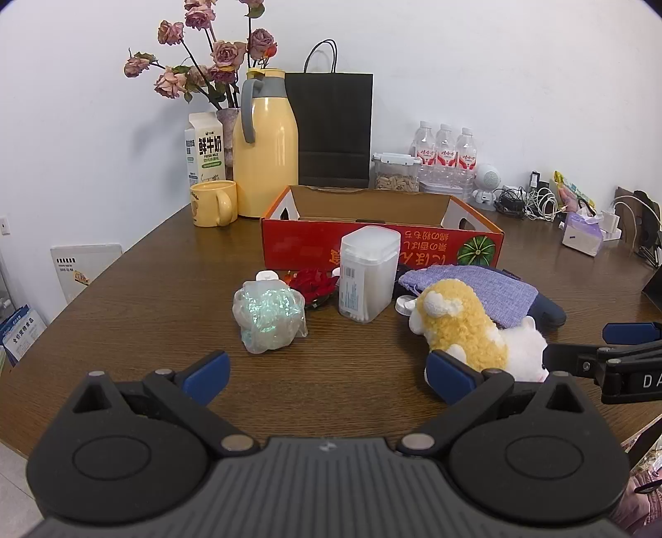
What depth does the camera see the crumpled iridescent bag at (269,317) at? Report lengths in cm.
24.8 cm from the camera.
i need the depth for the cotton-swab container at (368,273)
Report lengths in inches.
I'd estimate 11.2 in.
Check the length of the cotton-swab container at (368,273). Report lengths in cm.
About 10.0 cm.
